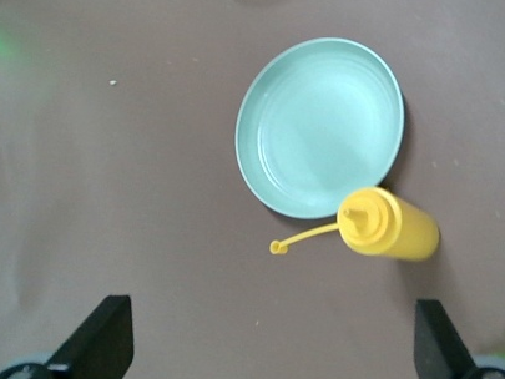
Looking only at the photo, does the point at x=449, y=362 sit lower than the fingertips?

Yes.

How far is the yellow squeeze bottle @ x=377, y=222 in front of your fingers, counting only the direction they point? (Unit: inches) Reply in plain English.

Measured along the approach axis, the fingertips are short of the yellow squeeze bottle @ x=377, y=222 by 6.2 inches.

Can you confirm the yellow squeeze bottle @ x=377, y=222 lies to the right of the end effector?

yes

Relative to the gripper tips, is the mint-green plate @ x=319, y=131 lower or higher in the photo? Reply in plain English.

The mint-green plate @ x=319, y=131 is higher in the photo.

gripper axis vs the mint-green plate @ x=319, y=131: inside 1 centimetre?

no

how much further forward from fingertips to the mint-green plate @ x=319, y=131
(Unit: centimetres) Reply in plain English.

Measured along the approach axis, the fingertips are short of the mint-green plate @ x=319, y=131 by 37.2 centimetres.

